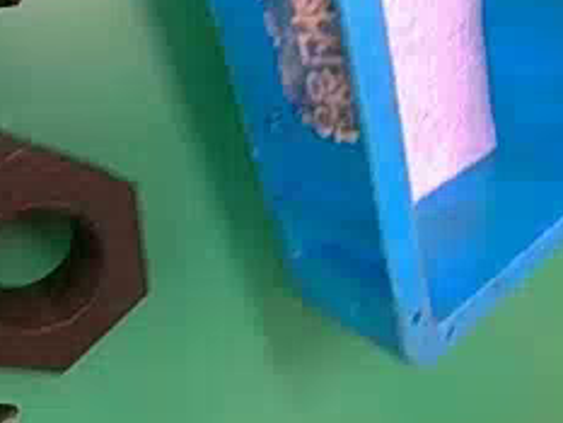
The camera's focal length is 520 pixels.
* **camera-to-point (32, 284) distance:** 0.24 m
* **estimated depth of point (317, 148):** 0.27 m
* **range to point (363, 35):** 0.19 m
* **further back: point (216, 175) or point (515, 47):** Point (515, 47)
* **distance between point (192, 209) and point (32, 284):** 0.09 m
